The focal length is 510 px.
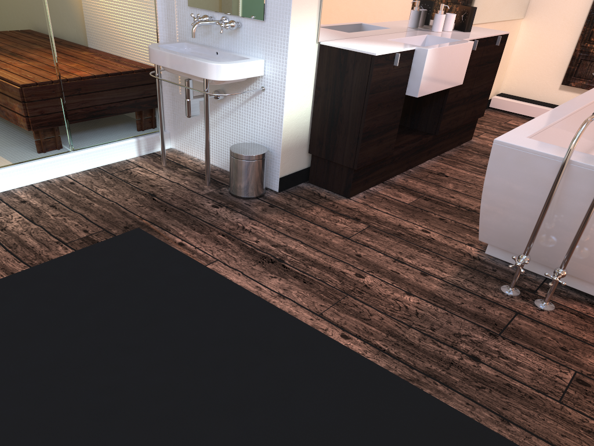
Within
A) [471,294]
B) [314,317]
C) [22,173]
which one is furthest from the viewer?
[22,173]

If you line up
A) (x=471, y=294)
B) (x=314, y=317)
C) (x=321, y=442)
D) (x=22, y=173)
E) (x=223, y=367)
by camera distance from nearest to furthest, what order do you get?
(x=321, y=442) < (x=223, y=367) < (x=314, y=317) < (x=471, y=294) < (x=22, y=173)

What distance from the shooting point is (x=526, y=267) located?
8.24ft

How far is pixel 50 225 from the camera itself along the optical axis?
260 centimetres

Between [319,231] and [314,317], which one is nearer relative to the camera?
[314,317]

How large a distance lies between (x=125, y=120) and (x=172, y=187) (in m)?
0.63

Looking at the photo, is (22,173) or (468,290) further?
(22,173)

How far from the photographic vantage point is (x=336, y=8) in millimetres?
2832

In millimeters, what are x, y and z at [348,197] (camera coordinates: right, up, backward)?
(317, 283, -3139)

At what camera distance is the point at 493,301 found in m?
2.31

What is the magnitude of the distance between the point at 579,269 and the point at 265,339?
78.9 inches

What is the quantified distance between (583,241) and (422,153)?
65.2 inches

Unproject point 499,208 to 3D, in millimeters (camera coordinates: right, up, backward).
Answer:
(932, 160, -2363)

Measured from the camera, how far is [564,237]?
7.35ft

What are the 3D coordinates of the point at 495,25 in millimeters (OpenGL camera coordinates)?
(1781, 1950, -4609)

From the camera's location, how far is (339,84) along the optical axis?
2.86 m

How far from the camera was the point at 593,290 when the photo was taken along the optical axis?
7.70ft

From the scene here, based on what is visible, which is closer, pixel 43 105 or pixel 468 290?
pixel 468 290

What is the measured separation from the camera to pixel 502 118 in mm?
5028

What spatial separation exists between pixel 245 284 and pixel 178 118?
170 cm

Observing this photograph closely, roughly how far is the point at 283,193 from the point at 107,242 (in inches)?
85.5

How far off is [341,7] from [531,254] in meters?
1.67

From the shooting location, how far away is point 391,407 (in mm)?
700
